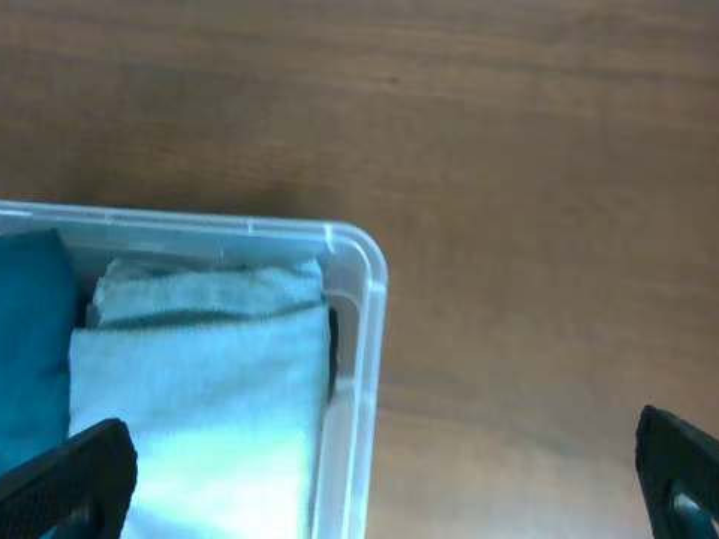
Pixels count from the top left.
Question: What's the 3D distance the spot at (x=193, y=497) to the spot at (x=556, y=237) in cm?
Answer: About 31.9cm apart.

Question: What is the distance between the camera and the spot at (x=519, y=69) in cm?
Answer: Close to 42.7cm.

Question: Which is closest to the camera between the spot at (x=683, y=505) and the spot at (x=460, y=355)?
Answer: Going with the spot at (x=683, y=505).

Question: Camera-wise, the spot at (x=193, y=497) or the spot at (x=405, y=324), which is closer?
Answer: Closer: the spot at (x=193, y=497)

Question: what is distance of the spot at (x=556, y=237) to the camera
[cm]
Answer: 39.3cm, roughly.

